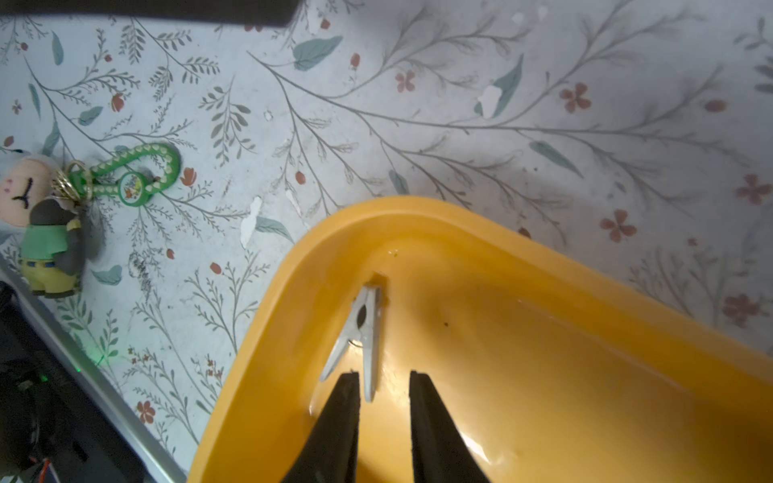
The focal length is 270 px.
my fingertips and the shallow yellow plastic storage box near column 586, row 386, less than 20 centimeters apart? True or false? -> True
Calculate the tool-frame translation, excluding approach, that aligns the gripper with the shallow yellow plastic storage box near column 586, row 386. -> Right 9.6 centimeters, then down 3.0 centimeters
